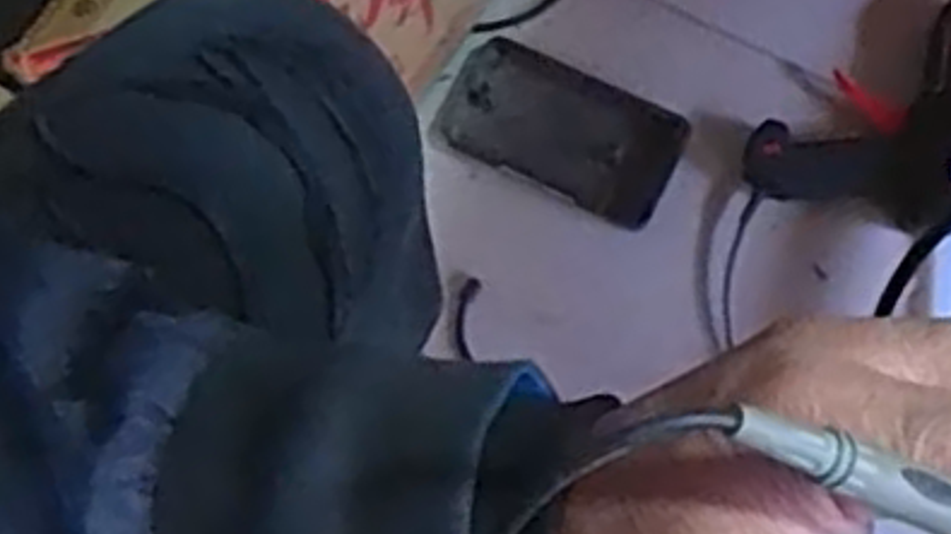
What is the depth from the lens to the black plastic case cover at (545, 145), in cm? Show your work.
Opposite edges: (452, 80), (670, 181)
Real size across the line of sight ~ 16.4 cm
Apparent size = sqrt((670 - 452)**2 + (181 - 80)**2) = 240 px
Focal length ~ 1390 px
Depth = focal length * real size / apparent size = 1390 * 16.4 / 240 = 95.0 cm
